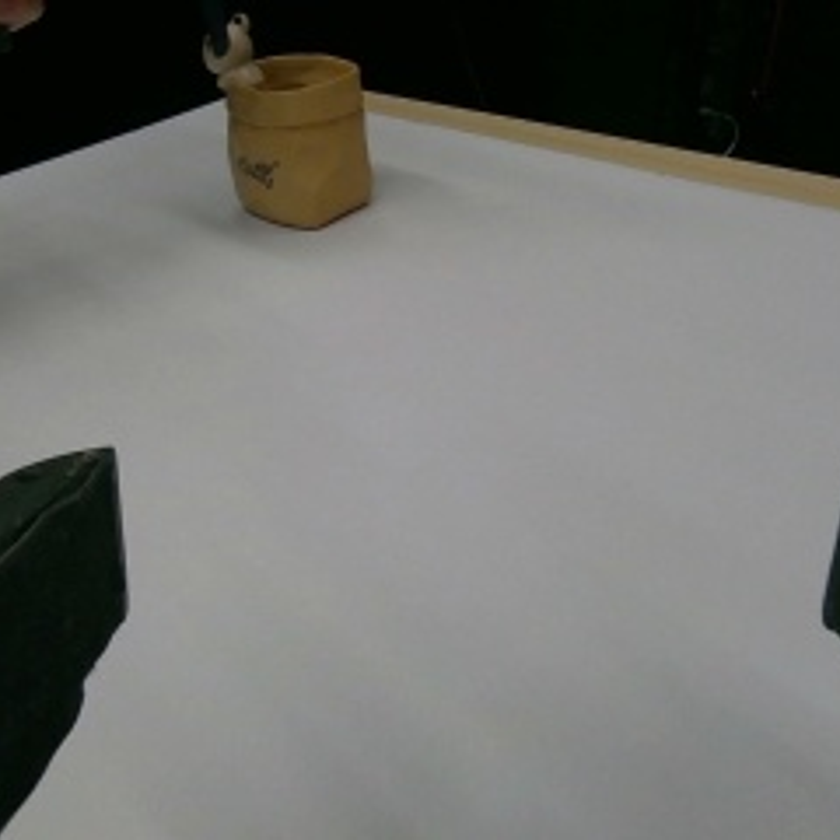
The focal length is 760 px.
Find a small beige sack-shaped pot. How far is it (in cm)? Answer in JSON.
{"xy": [299, 131], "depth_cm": 40.0}
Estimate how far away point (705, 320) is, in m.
0.319
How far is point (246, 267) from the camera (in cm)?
40.2
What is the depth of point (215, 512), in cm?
25.8
